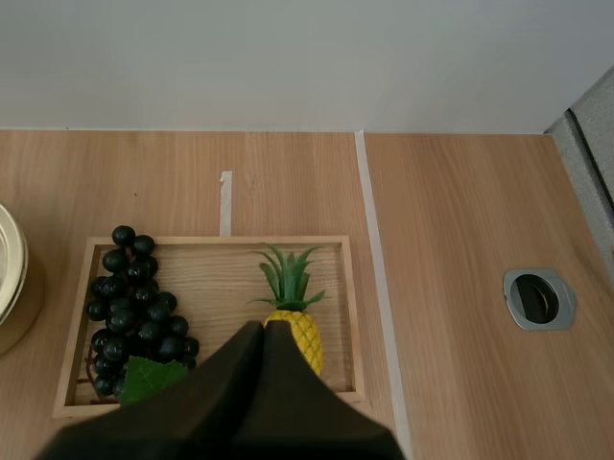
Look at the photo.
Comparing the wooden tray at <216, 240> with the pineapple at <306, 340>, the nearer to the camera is the pineapple.
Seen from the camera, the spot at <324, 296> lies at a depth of 14.9 inches.
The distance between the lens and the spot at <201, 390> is 2.7 inches.
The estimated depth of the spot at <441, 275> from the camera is 16.0 inches.
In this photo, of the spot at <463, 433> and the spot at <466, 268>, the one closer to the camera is the spot at <463, 433>.
